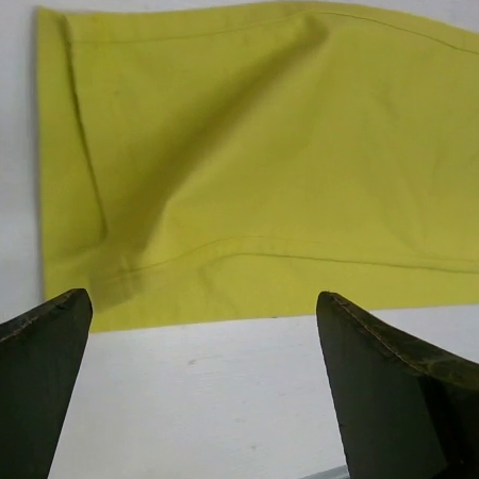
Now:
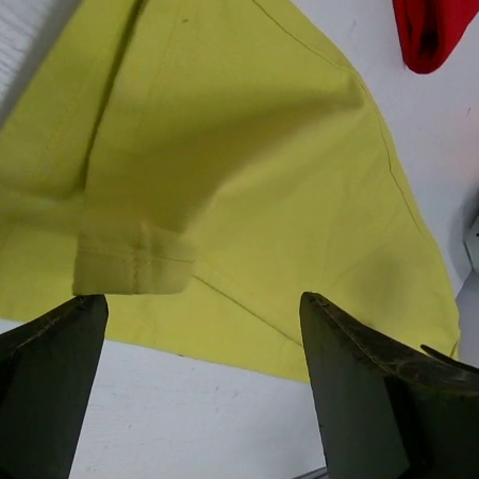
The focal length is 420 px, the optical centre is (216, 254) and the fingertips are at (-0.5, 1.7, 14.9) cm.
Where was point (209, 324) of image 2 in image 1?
[288, 284]
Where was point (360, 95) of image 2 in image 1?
[323, 24]
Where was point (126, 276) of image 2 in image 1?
[119, 292]
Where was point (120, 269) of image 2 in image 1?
[115, 289]
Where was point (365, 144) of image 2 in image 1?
[376, 52]
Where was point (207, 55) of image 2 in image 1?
[148, 100]
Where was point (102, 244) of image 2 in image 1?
[102, 278]
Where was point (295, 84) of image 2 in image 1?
[246, 63]
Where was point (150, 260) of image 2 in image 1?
[130, 275]
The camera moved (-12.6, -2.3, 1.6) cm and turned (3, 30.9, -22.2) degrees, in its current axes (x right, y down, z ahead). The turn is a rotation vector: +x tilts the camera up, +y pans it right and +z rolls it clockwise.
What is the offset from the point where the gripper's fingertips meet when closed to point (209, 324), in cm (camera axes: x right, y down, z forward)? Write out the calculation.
Match in image 1: (288, 284)
Lens distortion: small
Without the rotation = (288, 284) rotated by (-3, -30.9, 22.2) degrees = (36, 289)
Shift in x = 36 - 209 = -173 px
Pixels from centre = 36 - 216 = -180 px
Depth = (focal length * move right - pixels from centre * move ahead) / shift = (420 * (-12.6) - (-180) * 1.6) / (-173) = (-5292 - (-288)) / (-173) = -5004 / (-173) = 28.9 cm
Right of the camera = (x - centre x) * depth / focal length = (209 - 216) * 28.9 / 420 = -0.5 cm
Down from the camera = (y - centre y) * depth / focal length = (324 - 254) * 28.9 / 420 = 4.8 cm
From the fingertips = (right, down, depth) - fingertips = (-0.5, 4.8, 28.9) - (-0.5, 1.7, 14.9) = (0.0, 3.1, 14.0) cm
Is that point where the fingertips would close? no
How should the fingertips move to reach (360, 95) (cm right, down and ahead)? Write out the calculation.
Match in image 1: (323, 24)
Lens distortion: small
Without the rotation = (323, 24) rotated by (-3, -30.9, 22.2) degrees = (169, 71)
Shift in x = 169 - 360 = -191 px
Pixels from centre = 169 - 216 = -47 px
Depth = (focal length * move right - pixels from centre * move ahead) / shift = (420 * (-12.6) - (-47) * 1.6) / (-191) = (-5292 - (-75.2)) / (-191) = -5216.8 / (-191) = 27.3 cm
Right of the camera = (x - centre x) * depth / focal length = (360 - 216) * 27.3 / 420 = 9.4 cm
Down from the camera = (y - centre y) * depth / focal length = (95 - 254) * 27.3 / 420 = -10.3 cm
From the fingertips = (right, down, depth) - fingertips = (9.4, -10.3, 27.3) - (-0.5, 1.7, 14.9) = (9.9, -12.0, 12.4) cm
Is that point where the fingertips would close? no
